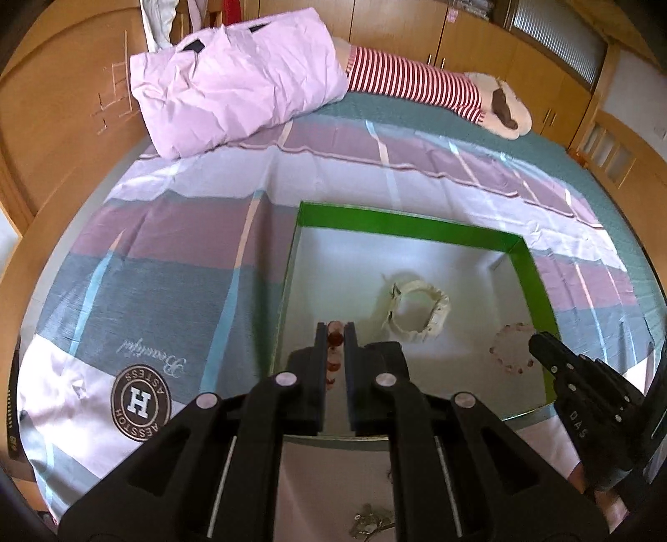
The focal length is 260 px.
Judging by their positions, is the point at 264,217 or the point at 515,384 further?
the point at 264,217

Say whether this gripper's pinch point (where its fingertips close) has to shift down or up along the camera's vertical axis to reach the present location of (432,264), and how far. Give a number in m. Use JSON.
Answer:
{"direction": "up", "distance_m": 0.036}

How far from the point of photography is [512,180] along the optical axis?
49.4 centimetres

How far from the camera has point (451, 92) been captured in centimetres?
70.2

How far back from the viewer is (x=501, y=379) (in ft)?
0.730

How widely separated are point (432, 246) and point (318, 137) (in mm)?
340

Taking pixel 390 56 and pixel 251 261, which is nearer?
pixel 251 261

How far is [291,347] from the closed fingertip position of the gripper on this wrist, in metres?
0.114

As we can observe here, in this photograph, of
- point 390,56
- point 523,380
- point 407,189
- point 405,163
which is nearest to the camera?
point 523,380

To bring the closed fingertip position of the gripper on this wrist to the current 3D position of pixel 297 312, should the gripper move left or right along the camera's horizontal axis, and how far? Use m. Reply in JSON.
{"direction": "left", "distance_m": 0.036}

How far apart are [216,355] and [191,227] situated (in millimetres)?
182

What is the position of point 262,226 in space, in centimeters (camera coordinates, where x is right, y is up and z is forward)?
(-8.8, 4.9, 30.6)

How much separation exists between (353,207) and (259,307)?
13.8cm

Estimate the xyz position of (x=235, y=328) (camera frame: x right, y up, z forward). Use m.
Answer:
(-0.097, -0.062, 0.236)

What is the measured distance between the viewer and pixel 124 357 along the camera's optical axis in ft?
0.636

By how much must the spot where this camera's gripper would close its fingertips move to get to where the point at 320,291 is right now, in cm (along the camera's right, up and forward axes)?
(-1.3, 0.7, 14.1)

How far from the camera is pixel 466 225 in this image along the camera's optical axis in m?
0.256

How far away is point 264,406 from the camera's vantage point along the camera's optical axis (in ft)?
0.209

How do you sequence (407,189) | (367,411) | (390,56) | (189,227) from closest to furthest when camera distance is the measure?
(367,411)
(189,227)
(407,189)
(390,56)

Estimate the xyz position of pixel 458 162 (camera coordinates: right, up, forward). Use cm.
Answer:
(28.0, 23.0, 49.4)

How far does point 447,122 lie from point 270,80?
0.558 metres

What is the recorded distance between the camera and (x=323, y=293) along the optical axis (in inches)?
10.63

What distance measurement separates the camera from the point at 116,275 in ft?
0.810

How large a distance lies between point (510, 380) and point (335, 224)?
0.885 feet

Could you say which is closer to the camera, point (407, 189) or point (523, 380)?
point (523, 380)

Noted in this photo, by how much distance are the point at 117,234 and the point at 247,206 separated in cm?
21.2

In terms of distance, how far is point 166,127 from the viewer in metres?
0.347
